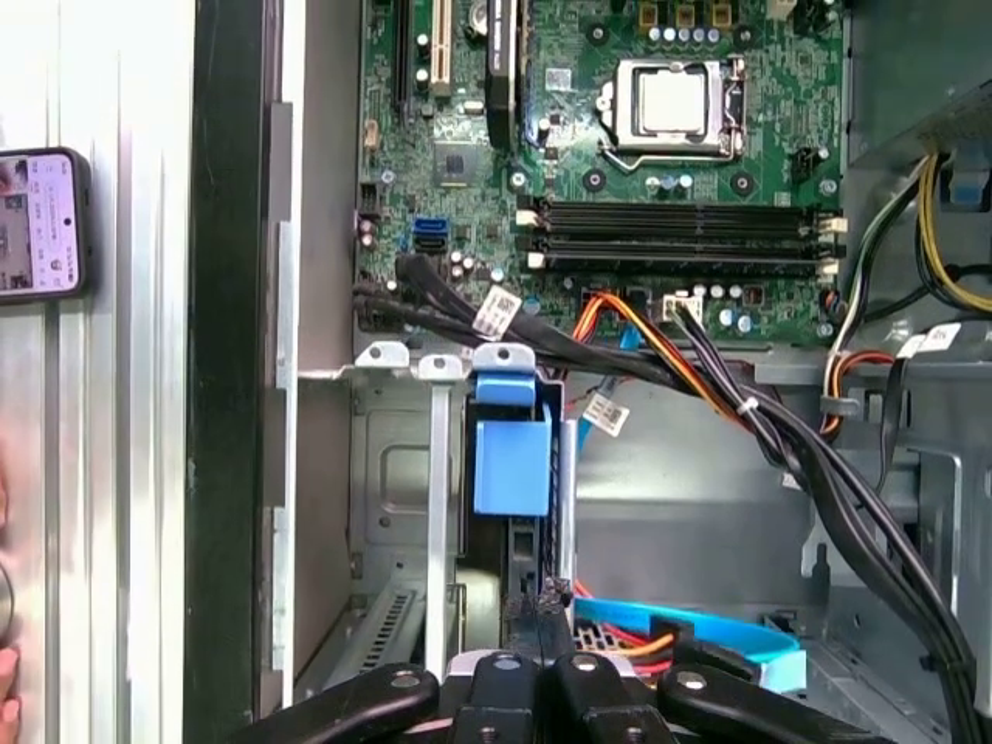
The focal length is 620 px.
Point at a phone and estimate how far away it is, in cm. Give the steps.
Position in the image: (39, 217)
Endpoints: (44, 148), (44, 296)
Size in pixels = 296 - 148 = 148 px
Physical size ≈ 7.9 cm
Distance = focal length * physical size / size in pixels = 620 * 7.9 / 148 = 33.1 cm
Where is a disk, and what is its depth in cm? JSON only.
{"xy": [512, 459], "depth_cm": 17.2}
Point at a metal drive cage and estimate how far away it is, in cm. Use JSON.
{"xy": [396, 513], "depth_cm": 32.8}
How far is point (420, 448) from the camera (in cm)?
32.9
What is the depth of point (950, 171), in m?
0.32
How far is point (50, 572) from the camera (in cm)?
33.7
